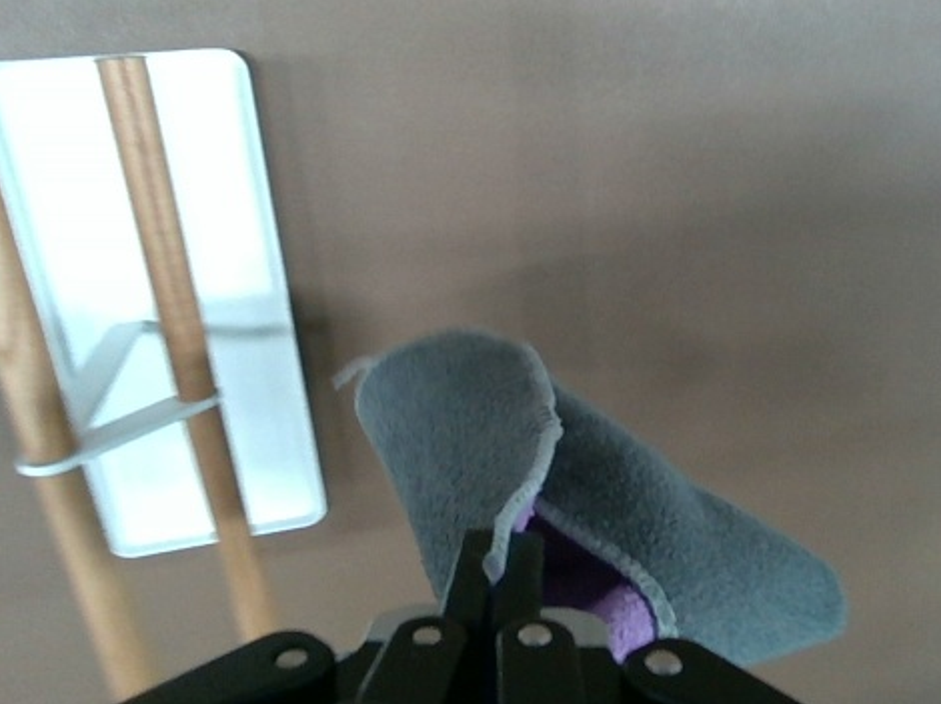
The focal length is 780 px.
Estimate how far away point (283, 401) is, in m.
0.39
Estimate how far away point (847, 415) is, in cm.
48.5
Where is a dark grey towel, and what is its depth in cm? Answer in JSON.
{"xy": [483, 443], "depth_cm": 17.5}
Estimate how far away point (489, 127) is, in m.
0.37
